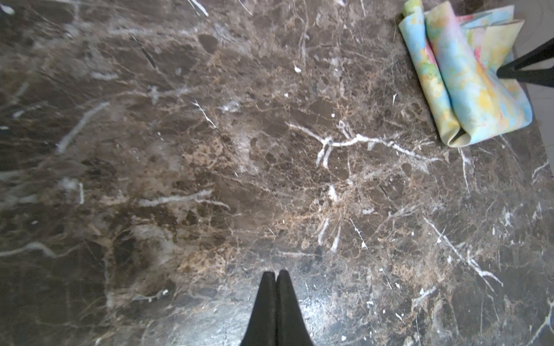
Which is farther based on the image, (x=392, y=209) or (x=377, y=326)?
(x=392, y=209)

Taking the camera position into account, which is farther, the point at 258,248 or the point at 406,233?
the point at 406,233

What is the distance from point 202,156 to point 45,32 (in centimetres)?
12.3

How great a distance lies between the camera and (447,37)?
0.793ft

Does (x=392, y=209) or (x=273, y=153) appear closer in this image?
(x=273, y=153)

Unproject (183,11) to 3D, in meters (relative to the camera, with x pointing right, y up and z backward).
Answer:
(-0.078, 0.127, -0.164)

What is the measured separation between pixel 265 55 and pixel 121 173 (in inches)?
6.01

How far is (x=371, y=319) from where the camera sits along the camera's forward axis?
0.186m

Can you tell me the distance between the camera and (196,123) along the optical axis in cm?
15.5

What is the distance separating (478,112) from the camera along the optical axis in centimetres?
23.1

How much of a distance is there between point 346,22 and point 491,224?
334 millimetres

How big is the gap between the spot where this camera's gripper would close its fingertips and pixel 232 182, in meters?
0.085

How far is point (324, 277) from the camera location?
0.175 meters

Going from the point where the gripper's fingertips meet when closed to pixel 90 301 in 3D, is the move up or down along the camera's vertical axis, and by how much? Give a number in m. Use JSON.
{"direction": "down", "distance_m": 0.022}

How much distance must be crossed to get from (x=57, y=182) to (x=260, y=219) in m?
0.134

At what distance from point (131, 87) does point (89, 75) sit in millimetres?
25

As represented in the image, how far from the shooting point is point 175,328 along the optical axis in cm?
13.1

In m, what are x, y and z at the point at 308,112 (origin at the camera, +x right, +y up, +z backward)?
(0.034, 0.056, -0.195)

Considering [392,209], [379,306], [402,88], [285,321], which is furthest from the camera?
[402,88]

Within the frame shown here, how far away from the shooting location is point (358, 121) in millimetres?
218

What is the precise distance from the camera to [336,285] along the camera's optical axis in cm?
17.8

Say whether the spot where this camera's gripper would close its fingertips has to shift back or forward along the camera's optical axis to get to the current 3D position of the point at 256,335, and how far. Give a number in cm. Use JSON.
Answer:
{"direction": "back", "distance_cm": 3.4}

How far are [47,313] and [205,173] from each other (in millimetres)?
113

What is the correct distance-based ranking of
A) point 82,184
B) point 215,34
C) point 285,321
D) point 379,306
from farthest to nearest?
1. point 379,306
2. point 215,34
3. point 82,184
4. point 285,321

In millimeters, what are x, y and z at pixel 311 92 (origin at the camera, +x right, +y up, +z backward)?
(37, 77, -199)

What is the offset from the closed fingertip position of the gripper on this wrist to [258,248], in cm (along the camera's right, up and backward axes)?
(-1.3, -0.6, -6.4)

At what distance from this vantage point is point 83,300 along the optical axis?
0.382ft
